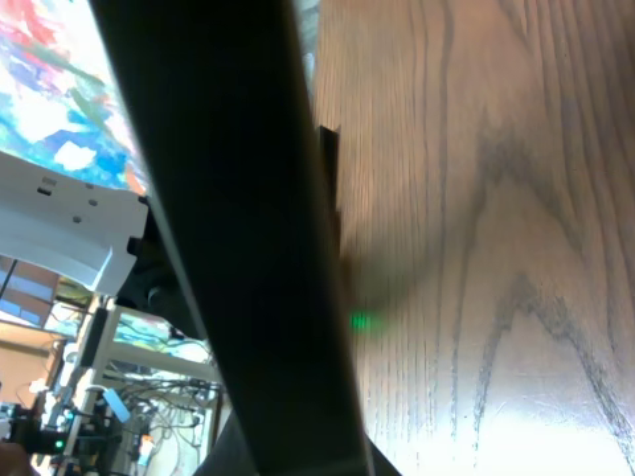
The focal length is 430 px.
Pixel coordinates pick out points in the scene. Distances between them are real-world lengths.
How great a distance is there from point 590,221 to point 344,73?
357 millimetres

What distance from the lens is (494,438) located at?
218 mm

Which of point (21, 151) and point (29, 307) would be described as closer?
point (21, 151)

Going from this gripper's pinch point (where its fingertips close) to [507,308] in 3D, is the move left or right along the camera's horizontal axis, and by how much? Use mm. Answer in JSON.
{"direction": "right", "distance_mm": 109}

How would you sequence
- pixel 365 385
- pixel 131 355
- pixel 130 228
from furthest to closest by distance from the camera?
1. pixel 131 355
2. pixel 365 385
3. pixel 130 228

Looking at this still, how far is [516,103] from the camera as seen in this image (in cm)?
27.7

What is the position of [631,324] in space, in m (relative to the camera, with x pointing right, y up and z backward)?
(0.128, -0.036, -0.188)

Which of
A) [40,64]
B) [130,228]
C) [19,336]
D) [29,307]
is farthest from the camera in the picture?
[19,336]

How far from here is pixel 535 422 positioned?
0.206 meters

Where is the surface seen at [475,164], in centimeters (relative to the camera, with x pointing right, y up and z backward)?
(10.1, 4.8, -28.8)

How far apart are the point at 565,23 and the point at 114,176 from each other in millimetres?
1212

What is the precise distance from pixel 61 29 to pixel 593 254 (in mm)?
951

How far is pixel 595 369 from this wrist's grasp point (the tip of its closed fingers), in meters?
0.162

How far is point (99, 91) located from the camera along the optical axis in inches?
36.62

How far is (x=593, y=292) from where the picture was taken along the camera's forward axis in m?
0.204

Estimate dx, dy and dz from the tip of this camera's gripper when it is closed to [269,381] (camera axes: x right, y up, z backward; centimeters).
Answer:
(0.3, 1.6, 4.0)

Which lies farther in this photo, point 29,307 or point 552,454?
point 29,307

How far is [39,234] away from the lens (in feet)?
0.812

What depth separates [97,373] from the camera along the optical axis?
127.3 cm

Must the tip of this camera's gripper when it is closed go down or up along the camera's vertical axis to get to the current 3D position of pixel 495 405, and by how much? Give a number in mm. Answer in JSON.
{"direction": "down", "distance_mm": 50}

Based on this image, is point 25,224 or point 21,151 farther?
point 21,151

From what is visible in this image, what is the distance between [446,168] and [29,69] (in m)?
0.973

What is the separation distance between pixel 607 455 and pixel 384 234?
0.642ft

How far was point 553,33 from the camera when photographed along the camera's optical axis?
271 mm

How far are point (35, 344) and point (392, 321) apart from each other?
3773 mm

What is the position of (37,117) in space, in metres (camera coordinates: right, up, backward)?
(-0.703, 0.305, -1.009)

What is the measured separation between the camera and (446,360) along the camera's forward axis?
0.841 feet
